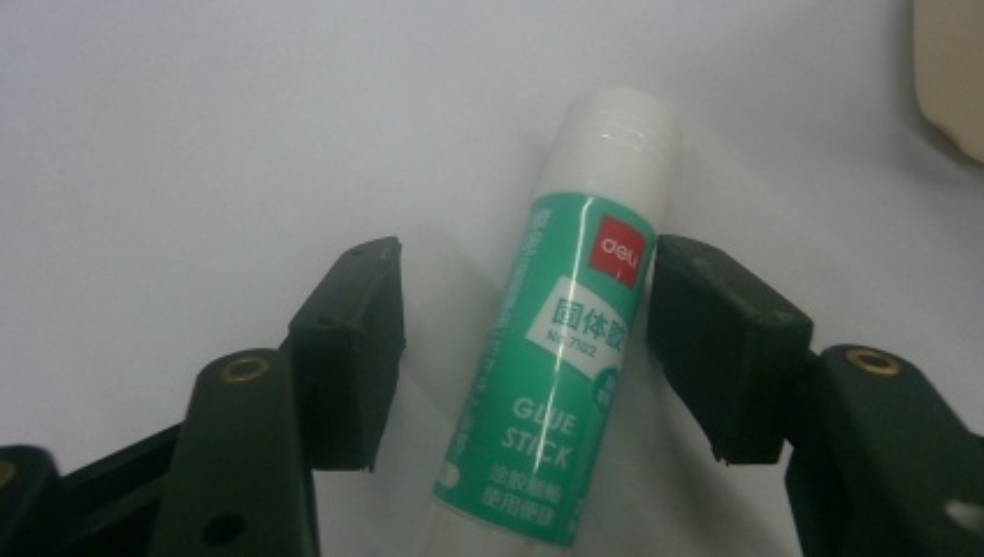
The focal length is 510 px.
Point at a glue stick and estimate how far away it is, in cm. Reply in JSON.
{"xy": [511, 490], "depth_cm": 7.5}
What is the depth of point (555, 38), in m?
0.135
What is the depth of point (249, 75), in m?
0.136
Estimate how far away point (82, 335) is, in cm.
11.4
